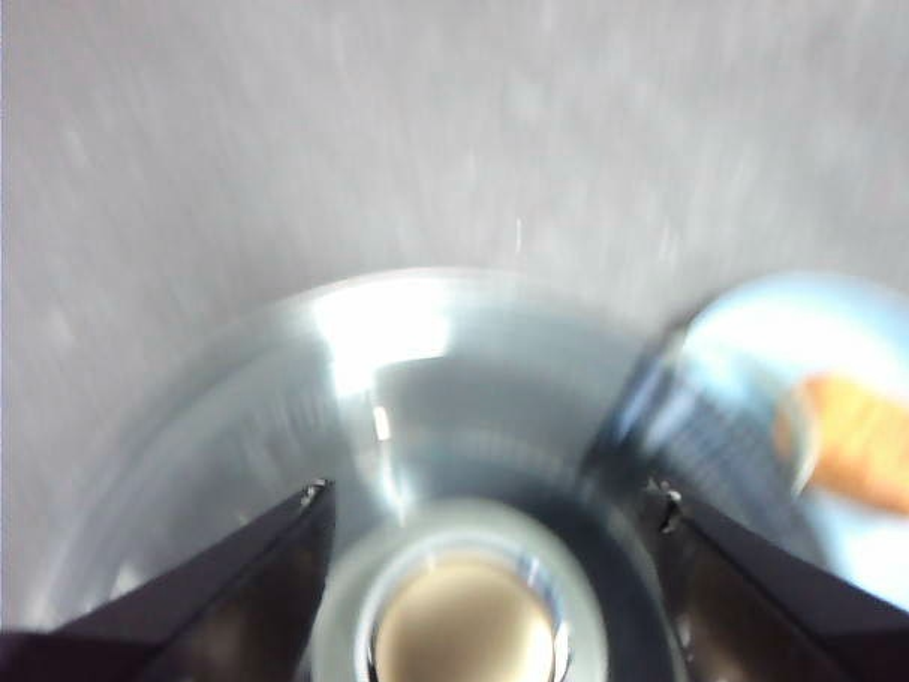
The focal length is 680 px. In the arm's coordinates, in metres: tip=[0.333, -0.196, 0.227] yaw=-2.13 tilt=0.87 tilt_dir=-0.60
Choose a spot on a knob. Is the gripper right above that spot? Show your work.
Knob: at (457, 646)
Going straight down, the gripper lands at: (484, 538)
Offset right in the image ≈ -0.005 m
Offset up in the image ≈ -0.023 m
Image right, in the arm's axes = (cos(yaw), sin(yaw)) = (cos(-2.13), sin(-2.13)) = (-0.531, -0.848)
Image up, in the arm's axes = (-sin(yaw), cos(yaw)) = (0.848, -0.531)
Move = offset right · image right + offset up · image up = -0.005 · (-0.531, -0.848) + (-0.023) · (0.848, -0.531) = (-0.017, 0.016) m
New position = tip + move = (0.333, -0.196) + (-0.017, 0.016) = (0.316, -0.180) m
Length of the move = √((-0.017)² + 0.016²) = 0.023 m
Lined up (within 0.02 m)? 0.023 ≥ 0.02, so no
